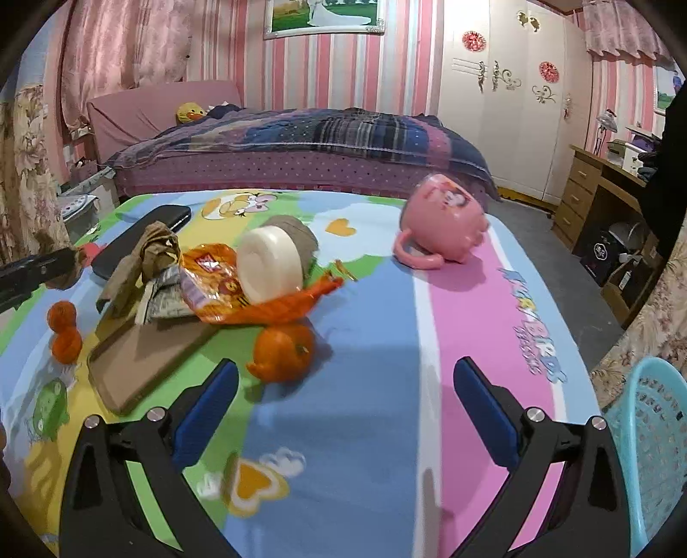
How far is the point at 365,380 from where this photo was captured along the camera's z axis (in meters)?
0.155

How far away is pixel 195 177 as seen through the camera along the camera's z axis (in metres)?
1.053

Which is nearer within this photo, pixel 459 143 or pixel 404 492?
pixel 404 492

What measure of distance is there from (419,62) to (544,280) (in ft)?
7.930

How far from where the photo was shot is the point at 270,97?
7.983 ft

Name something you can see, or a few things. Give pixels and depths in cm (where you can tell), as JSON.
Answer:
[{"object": "pink mug", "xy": [442, 221], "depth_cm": 22.7}, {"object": "desk", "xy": [601, 193]}, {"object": "orange", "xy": [281, 350], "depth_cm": 14.5}, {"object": "blue trash basket", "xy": [653, 447]}]

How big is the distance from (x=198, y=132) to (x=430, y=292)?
1.472 meters

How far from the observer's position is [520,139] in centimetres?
172.2

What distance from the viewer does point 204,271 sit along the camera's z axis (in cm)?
18.7

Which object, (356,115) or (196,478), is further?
(356,115)

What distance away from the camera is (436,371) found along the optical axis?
0.160m

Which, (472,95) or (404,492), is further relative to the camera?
(472,95)

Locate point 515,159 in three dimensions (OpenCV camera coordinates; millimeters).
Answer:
(1554, -1105, 1848)

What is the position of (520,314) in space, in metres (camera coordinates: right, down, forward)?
(0.156, 0.029, 0.198)

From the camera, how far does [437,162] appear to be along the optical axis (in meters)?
0.847

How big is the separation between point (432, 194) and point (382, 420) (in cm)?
19.6

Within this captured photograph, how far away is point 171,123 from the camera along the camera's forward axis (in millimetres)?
1586

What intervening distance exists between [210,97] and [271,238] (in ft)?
9.573
